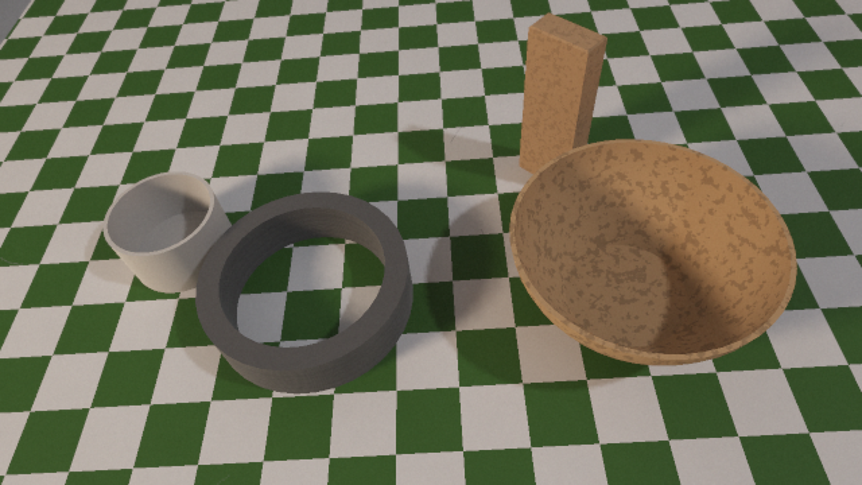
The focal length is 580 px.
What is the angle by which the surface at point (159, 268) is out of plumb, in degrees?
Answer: 0°.
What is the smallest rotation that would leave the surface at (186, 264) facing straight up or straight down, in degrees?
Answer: 90°.
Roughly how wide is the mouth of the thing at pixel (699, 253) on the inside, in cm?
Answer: 10.6 centimeters.
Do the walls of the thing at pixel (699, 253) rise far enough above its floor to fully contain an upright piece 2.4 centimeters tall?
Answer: Yes.
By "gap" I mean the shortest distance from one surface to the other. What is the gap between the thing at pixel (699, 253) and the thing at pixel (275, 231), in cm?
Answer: 4.9 centimeters.
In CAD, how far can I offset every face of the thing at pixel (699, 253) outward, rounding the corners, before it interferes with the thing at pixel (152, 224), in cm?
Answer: 14.3 centimeters.
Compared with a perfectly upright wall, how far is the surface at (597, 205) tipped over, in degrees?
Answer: 34°.
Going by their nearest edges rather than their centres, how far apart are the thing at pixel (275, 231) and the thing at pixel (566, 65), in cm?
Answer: 8.6 centimeters.
